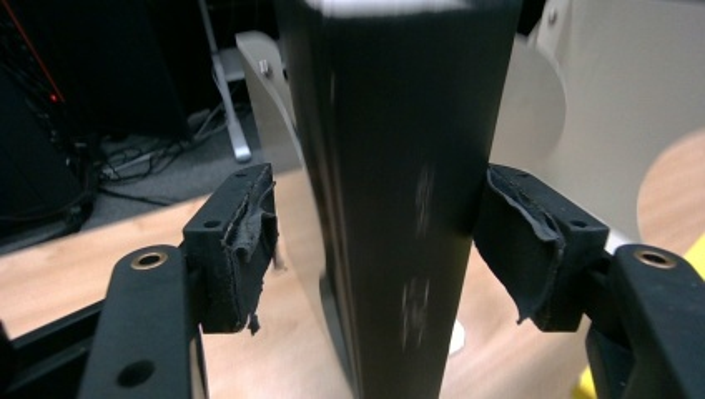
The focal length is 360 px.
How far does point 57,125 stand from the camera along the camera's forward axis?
136.0cm

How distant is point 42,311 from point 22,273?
0.06 meters

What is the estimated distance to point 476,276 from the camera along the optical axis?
276 millimetres

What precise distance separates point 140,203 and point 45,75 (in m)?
0.65

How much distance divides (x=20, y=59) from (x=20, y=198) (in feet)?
1.82

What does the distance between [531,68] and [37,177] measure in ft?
4.91

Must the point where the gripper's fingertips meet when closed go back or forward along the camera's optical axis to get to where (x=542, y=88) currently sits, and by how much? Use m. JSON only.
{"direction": "forward", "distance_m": 0.114}

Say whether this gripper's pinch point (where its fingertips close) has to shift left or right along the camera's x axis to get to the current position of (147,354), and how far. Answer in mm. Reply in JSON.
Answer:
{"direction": "left", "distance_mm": 38}

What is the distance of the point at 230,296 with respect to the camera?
75 millimetres

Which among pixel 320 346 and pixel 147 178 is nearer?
pixel 320 346

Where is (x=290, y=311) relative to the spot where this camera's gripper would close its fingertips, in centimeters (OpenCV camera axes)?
(-5.5, 7.9, 14.9)

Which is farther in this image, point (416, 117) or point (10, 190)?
point (10, 190)

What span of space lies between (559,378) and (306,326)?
16.1cm

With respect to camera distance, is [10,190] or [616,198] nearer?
[616,198]

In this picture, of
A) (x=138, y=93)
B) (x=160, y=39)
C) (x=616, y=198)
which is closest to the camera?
(x=616, y=198)

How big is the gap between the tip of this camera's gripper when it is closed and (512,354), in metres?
0.18

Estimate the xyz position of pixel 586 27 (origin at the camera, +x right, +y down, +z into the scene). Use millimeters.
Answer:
(180, -133, 276)

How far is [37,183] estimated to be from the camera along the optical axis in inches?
46.78

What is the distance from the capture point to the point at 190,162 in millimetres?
1614

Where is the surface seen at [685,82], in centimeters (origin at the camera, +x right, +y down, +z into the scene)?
(21.2, -7.5, 22.9)

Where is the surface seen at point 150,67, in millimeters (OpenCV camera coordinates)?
(-770, -505, 1365)

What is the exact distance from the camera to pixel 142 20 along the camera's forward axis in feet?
4.11

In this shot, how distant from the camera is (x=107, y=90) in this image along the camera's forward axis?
149.0 cm

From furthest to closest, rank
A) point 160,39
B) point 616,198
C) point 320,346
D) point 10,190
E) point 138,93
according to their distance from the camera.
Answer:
point 138,93, point 160,39, point 10,190, point 616,198, point 320,346

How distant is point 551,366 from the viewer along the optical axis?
22.0 cm

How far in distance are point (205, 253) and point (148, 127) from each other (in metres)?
1.75

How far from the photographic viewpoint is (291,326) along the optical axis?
25.1cm
